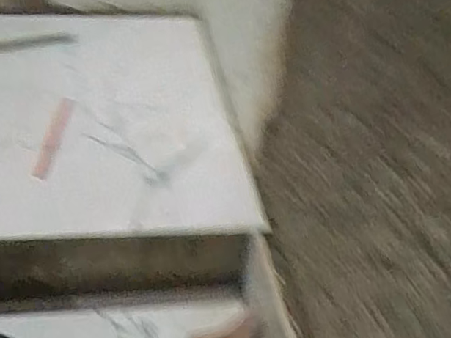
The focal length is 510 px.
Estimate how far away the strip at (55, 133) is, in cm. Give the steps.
Opposite edges: (67, 97), (38, 178)
Real span ~ 11.6 cm
Span in the image = sqrt((67 - 38)**2 + (178 - 97)**2) = 86 px
Distance = focal length * real span / span in the image = 510 * 11.6 / 86 = 68.8 cm
